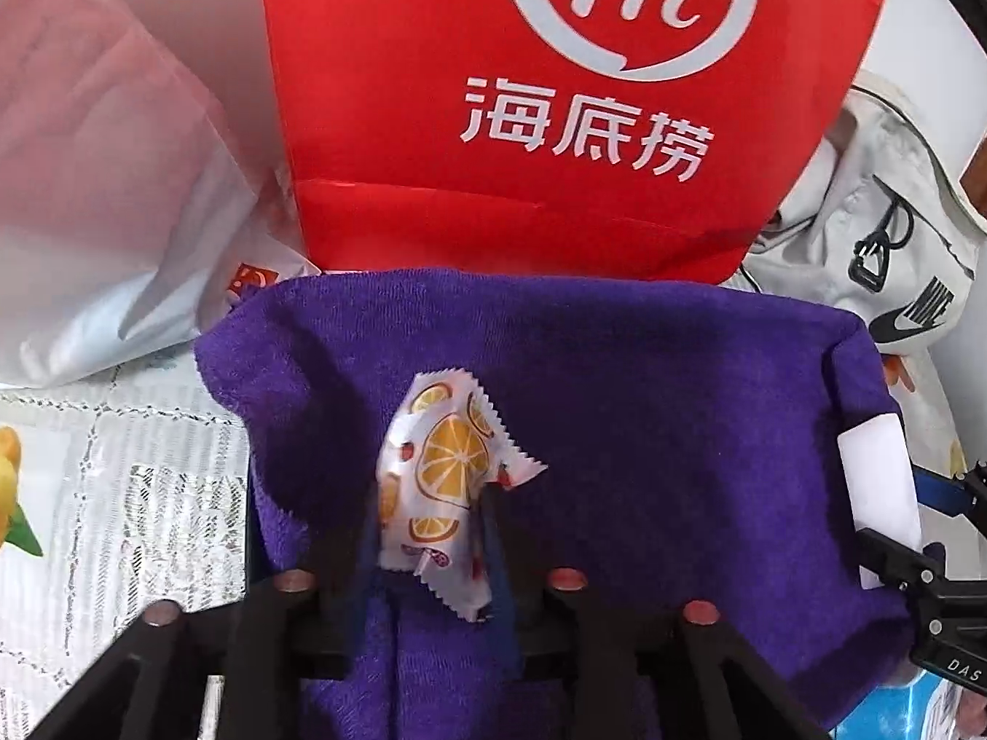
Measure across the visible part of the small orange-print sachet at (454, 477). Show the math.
Actual span: about 5.6 cm
Endpoints: (415, 576), (488, 394)
Span in the image = sqrt((488 - 415)^2 + (576 - 394)^2) = 196 px
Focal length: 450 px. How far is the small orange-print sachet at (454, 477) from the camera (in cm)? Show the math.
Depth = focal length * actual span / span in the image = 450 * 5.6 / 196 = 12.9 cm
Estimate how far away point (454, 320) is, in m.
0.16
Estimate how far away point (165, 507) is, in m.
0.14
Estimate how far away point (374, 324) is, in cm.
15.9
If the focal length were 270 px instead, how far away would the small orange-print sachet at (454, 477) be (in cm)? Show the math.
Depth = focal length * actual span / span in the image = 270 * 5.6 / 196 = 7.7 cm
